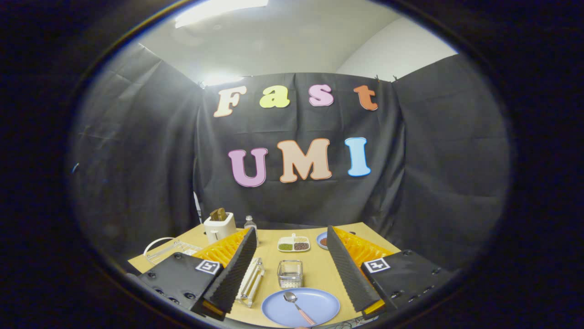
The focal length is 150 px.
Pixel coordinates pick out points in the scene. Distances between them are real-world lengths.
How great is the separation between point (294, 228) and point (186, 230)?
2.757 ft

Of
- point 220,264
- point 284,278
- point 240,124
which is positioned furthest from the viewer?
point 240,124

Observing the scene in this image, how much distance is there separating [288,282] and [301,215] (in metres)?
0.637

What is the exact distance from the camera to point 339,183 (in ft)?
3.082

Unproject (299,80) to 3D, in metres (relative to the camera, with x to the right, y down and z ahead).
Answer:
(0.035, -0.855, 1.026)

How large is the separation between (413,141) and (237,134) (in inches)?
51.84

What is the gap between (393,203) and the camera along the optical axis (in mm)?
861

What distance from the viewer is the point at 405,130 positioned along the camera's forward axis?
89.5 cm

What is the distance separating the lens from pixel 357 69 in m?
1.474

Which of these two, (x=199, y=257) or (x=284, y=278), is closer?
(x=199, y=257)

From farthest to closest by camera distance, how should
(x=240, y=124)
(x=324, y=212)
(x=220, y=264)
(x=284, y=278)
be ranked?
(x=240, y=124) → (x=324, y=212) → (x=284, y=278) → (x=220, y=264)

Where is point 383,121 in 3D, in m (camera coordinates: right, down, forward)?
(0.686, -0.439, 0.956)

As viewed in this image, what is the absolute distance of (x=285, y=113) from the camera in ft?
3.311

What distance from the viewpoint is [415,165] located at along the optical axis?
797 millimetres

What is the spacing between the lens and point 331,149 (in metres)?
0.970

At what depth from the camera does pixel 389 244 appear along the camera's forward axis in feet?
1.727

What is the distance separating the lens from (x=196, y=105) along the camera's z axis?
1.015 metres

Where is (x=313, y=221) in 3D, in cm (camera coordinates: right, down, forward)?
(12.6, 39.3, 94.1)

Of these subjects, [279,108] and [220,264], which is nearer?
[220,264]

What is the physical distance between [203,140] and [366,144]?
4.088ft

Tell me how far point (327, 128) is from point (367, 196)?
1.947 ft

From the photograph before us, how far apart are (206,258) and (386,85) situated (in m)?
1.604

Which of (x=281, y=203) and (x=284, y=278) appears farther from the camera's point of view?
(x=281, y=203)
